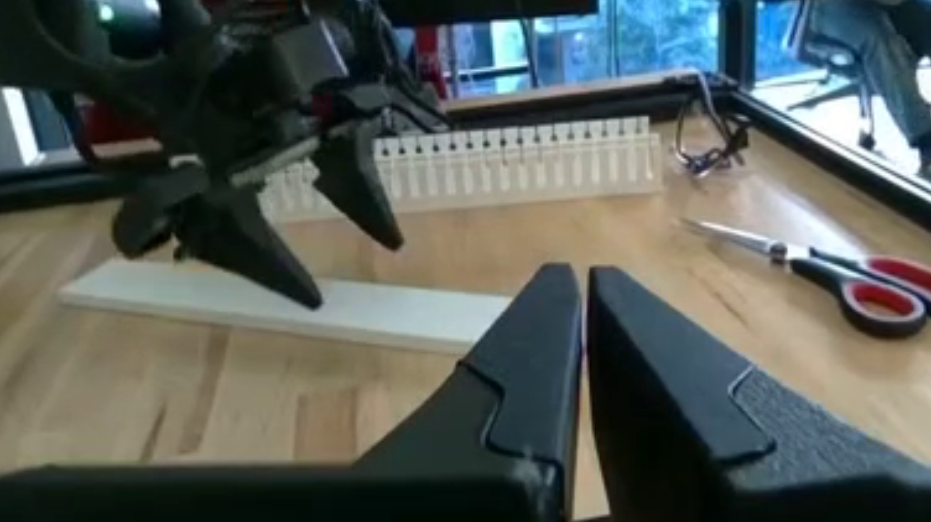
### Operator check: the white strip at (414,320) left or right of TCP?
left

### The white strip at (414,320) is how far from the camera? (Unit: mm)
469 mm

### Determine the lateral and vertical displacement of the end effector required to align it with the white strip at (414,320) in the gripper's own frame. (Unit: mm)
left: 69 mm / down: 193 mm

